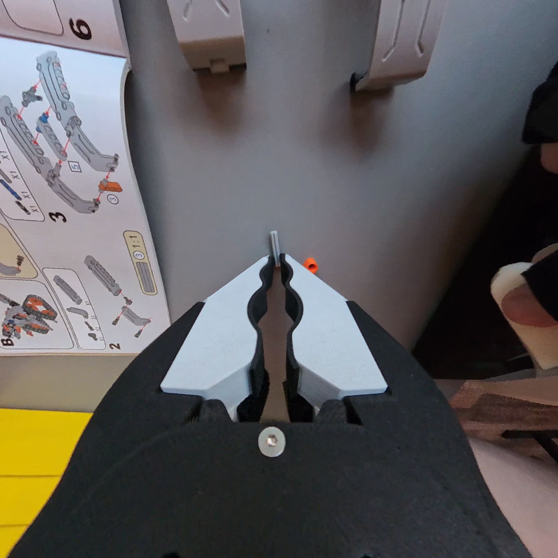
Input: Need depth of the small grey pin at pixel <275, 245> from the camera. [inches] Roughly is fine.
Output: Maybe 6 inches.
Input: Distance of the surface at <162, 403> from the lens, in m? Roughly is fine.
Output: Around 0.06 meters.
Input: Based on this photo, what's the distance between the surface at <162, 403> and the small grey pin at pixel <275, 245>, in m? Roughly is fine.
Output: Estimated: 0.10 meters.
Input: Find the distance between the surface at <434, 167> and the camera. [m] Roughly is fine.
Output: Maybe 0.14 meters.
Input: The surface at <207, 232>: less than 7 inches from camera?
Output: Yep.
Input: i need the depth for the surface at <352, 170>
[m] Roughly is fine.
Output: Estimated at 0.13 meters.
